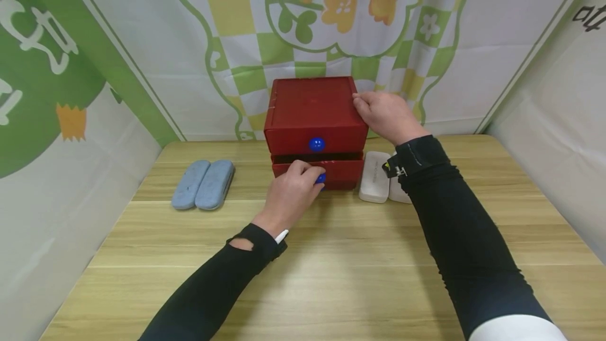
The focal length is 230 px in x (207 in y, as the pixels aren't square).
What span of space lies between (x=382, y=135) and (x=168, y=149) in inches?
25.06

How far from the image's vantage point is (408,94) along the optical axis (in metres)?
0.615

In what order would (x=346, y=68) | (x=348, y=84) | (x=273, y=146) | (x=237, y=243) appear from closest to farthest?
1. (x=237, y=243)
2. (x=273, y=146)
3. (x=348, y=84)
4. (x=346, y=68)

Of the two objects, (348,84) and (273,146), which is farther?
(348,84)

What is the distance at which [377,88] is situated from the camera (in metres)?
0.571

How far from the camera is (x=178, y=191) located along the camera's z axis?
555mm

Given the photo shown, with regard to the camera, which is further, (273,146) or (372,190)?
(372,190)

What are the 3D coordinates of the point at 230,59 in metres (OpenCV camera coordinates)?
(-0.172, -0.264, 0.499)

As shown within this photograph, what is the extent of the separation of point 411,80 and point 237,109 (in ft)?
1.481

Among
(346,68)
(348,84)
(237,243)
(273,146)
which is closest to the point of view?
(237,243)

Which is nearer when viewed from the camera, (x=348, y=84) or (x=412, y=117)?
(x=412, y=117)

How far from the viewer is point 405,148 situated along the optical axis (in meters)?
0.342

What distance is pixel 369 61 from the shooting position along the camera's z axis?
0.545 meters

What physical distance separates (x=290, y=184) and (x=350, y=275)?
230mm

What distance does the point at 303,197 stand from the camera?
0.391m

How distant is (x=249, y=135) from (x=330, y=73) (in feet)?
1.021

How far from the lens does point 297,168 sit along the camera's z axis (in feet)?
1.346

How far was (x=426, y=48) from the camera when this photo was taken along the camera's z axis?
517 mm

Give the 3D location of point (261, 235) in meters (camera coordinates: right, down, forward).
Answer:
(-0.076, 0.113, 0.364)

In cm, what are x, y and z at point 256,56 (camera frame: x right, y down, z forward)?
(-11.7, -27.3, 50.3)

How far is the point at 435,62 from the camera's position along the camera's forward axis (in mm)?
527

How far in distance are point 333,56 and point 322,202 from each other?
0.370 meters

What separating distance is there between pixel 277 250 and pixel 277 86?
37.9 centimetres
